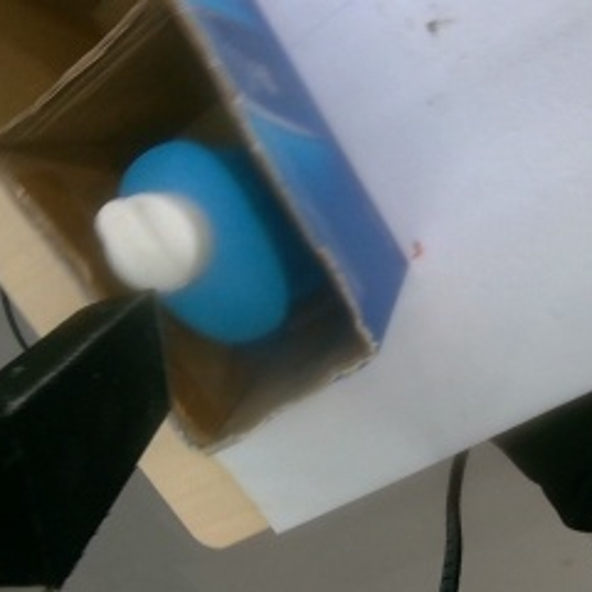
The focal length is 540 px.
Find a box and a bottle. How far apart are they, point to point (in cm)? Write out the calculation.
Box: at (77, 80), depth: about 19.8 cm
Bottle: at (203, 245), depth: about 18.0 cm
Offset in the image plane: about 8.2 cm
Depth offset = 19.8 - 18.0 = 1.8 cm
Total distance = sqrt(offset in the image plane^2 + depth offset^2) = sqrt(8.2^2 + 1.8^2) = 8.4 cm
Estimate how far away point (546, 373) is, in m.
0.37
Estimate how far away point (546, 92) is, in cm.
32.1
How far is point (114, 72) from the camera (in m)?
0.21
